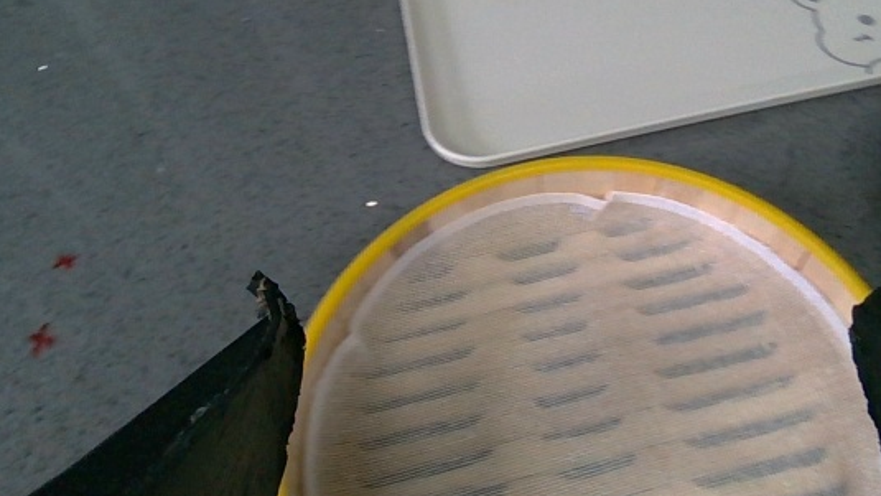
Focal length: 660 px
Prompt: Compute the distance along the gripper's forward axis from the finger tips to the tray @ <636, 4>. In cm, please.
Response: Along the tool axis, the tray @ <636, 4> sits beyond the tool tip by 38.9 cm.

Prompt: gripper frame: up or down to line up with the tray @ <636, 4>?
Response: In the tool frame, the vertical direction toward the tray @ <636, 4> is down.

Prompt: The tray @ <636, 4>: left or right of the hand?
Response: Relative to the end effector, the tray @ <636, 4> falls on the right.

